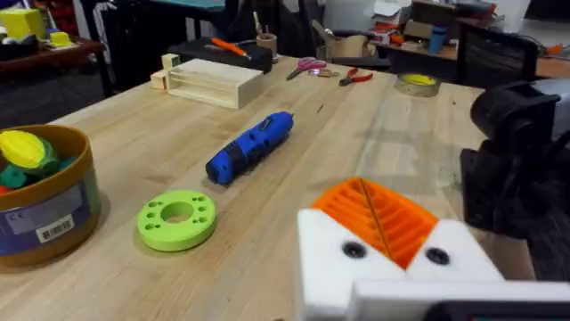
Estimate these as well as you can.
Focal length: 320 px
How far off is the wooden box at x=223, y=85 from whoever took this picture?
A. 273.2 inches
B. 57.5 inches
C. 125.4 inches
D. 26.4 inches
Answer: D.
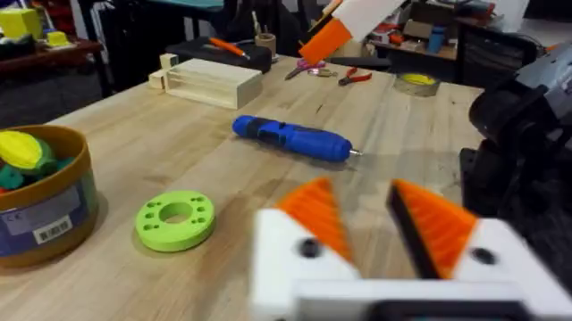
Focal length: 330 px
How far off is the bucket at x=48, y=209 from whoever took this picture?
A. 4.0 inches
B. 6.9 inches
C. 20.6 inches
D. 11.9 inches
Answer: D.
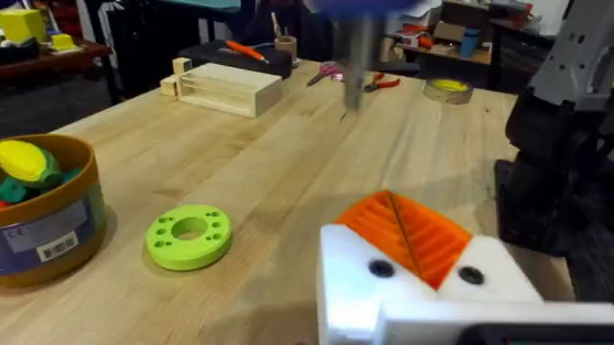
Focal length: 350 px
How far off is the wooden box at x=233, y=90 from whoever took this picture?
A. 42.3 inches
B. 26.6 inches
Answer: B.
